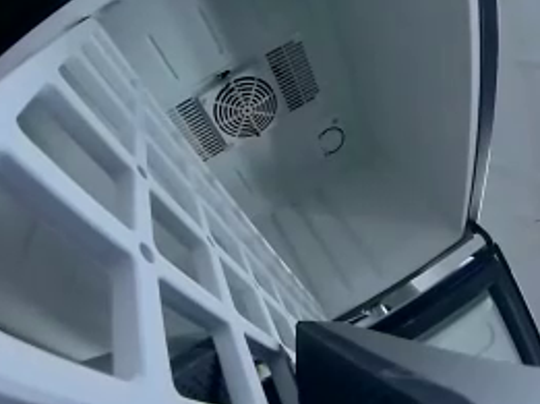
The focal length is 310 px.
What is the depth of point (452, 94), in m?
0.23
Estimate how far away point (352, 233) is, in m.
0.40
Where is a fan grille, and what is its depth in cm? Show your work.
Position in the image: (238, 110)
Edge pixels: (214, 106), (278, 106)
Apparent size = 278 - 214 = 64 px
True size ~ 8.2 cm
Depth = focal length * true size / apparent size = 310 * 8.2 / 64 = 39.7 cm
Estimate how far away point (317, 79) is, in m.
0.40
